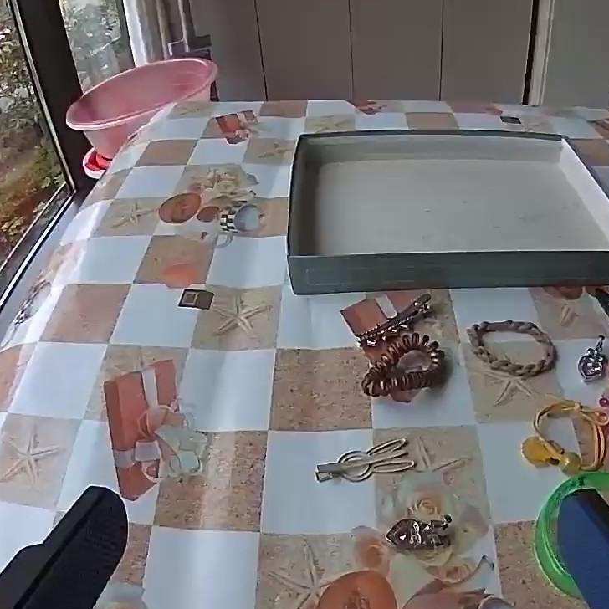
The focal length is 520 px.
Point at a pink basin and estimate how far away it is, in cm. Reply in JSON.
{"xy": [142, 94], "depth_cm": 122.5}
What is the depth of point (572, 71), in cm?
132.5
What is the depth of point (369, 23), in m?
1.377
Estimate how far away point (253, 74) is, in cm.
151.6
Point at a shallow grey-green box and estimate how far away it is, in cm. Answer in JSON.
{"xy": [460, 278], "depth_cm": 37.8}
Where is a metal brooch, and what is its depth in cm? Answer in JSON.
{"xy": [420, 537], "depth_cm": 25.4}
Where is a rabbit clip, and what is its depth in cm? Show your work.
Location: (368, 462)
Edge pixels: (317, 479), (407, 453)
Size in the image = √((407 - 317)² + (479 - 453)²) = 94 px
Actual size ≈ 5.4 cm
Depth = focal length × actual size / size in the image = 520 × 5.4 / 94 = 29.9 cm
